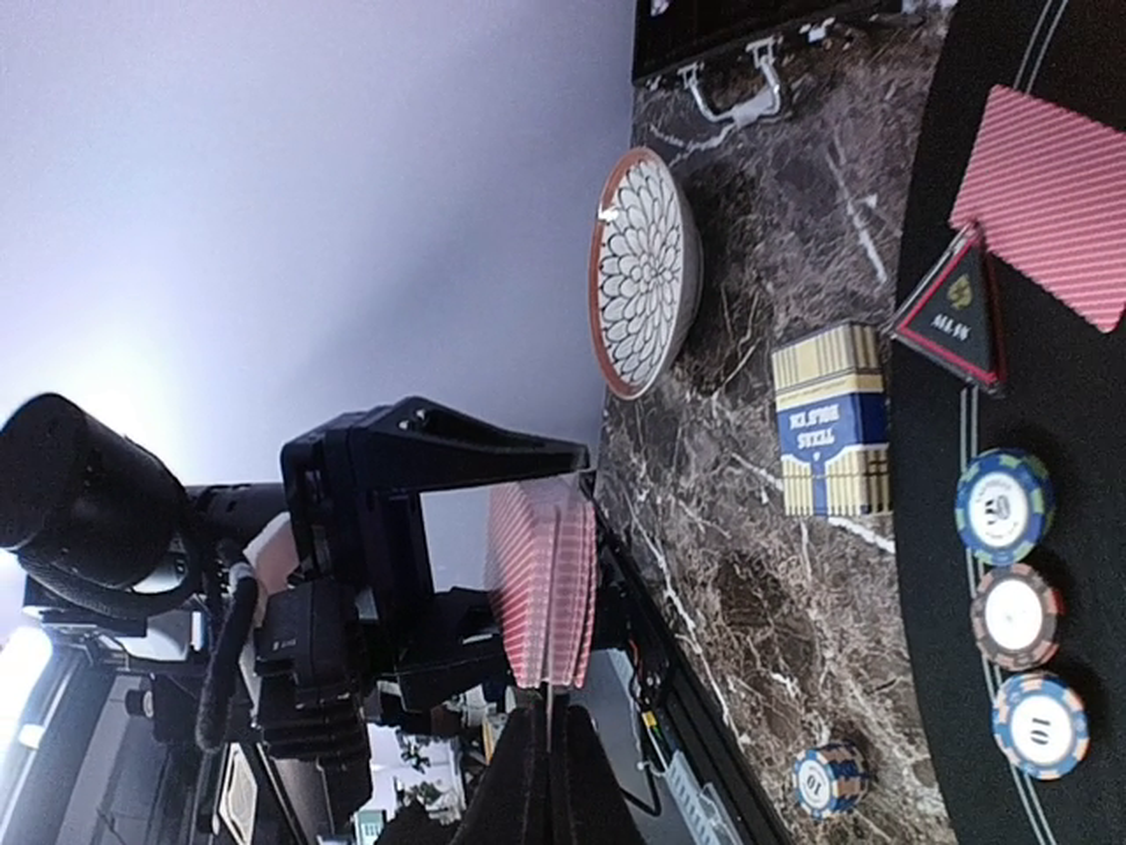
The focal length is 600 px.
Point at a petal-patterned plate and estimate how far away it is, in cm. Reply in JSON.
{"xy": [646, 242], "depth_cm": 50.3}
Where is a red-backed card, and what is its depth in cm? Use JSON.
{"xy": [1045, 175], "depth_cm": 15.1}
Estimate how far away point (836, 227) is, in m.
0.278
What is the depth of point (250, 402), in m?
0.612
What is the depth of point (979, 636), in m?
0.181
